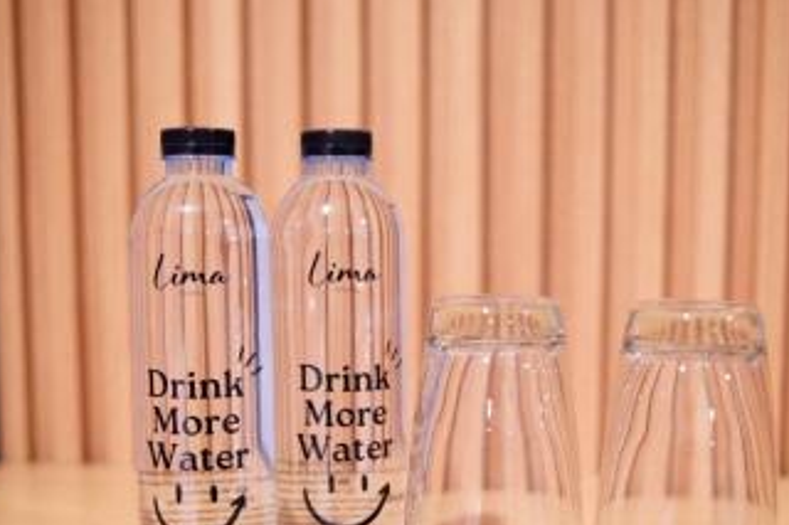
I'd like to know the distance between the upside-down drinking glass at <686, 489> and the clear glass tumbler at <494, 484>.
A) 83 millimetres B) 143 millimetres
A
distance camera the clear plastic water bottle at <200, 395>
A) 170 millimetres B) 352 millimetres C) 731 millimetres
C
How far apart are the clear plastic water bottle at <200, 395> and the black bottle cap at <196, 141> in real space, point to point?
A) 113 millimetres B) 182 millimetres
A
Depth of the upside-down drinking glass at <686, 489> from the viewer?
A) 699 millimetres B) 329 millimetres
A
